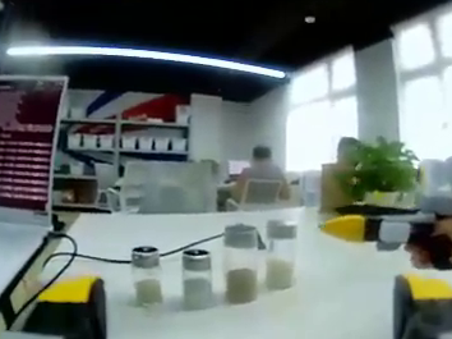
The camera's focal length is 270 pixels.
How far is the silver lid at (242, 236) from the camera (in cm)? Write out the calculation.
True size ≈ 5.0 cm
Edges: (225, 236), (257, 236)
Size in pixels = 257 - 225 = 32 px
Distance = focal length · true size / size in pixels = 270 · 5.0 / 32 = 42.2 cm
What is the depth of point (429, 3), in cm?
200.6
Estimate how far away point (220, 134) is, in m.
5.650
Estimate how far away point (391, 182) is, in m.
1.030
